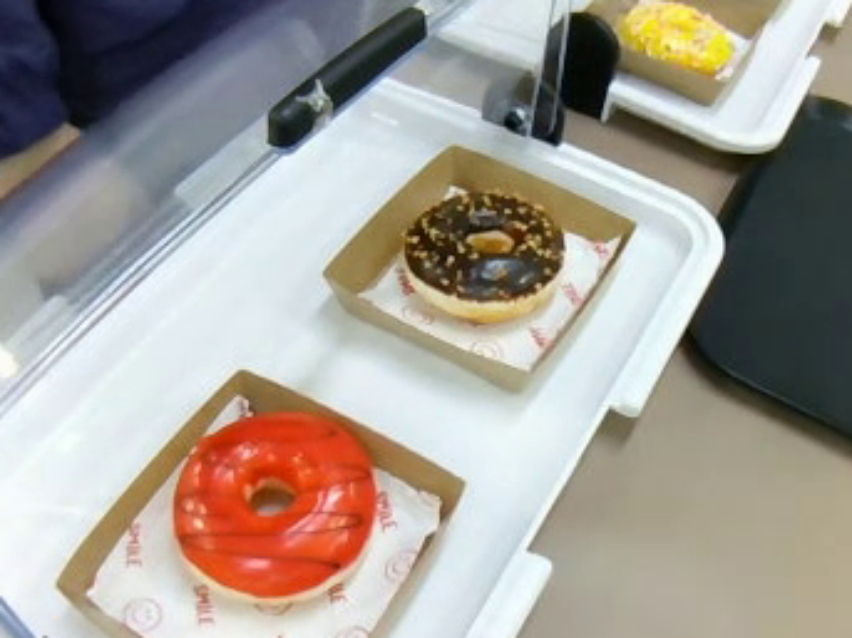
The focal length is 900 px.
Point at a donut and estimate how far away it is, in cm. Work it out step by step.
Location: (274, 497)
Edges: (175, 506), (373, 506)
Apparent size = 373 - 175 = 198 px
Actual size ~ 8.9 cm
Distance from the camera = focal length * actual size / apparent size = 900 * 8.9 / 198 = 40.5 cm
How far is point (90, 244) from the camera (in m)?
0.263
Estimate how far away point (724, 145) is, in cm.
60.0
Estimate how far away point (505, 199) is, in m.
0.526
